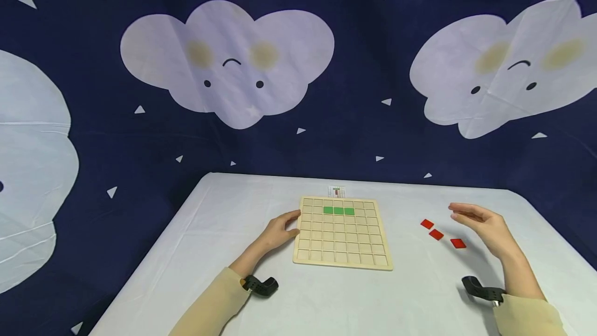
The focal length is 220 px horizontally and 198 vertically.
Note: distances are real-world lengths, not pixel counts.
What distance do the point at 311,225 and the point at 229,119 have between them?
15.18 inches

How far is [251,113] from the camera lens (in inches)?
22.70

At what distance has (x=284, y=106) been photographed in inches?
21.94

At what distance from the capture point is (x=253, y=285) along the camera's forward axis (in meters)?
0.423

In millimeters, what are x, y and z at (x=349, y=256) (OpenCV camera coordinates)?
(120, 223, 504)

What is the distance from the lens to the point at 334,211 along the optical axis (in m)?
0.613

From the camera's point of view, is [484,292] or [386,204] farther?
[386,204]

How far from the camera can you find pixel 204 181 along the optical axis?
72.1 cm

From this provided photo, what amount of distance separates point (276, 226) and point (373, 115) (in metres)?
0.392

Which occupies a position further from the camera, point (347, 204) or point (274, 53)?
point (347, 204)

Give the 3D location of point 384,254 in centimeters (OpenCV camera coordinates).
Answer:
(20.1, 21.9, 50.6)

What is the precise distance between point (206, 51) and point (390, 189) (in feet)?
2.093

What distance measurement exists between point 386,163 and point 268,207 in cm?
38.2

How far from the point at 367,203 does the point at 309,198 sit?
169mm

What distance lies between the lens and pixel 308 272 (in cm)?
47.0

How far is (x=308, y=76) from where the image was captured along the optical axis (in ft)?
1.667

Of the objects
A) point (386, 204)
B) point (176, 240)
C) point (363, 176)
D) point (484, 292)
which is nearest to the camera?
point (484, 292)

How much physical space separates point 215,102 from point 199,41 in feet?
0.492

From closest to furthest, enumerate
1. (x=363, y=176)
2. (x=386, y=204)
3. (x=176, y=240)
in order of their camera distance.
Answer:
(x=176, y=240), (x=386, y=204), (x=363, y=176)

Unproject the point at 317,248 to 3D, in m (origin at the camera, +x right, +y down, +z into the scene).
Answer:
(0.048, 0.211, 0.520)

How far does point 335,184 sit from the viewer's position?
70.5cm

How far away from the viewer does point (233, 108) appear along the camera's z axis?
1.885 feet

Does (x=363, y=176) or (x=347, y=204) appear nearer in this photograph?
(x=347, y=204)
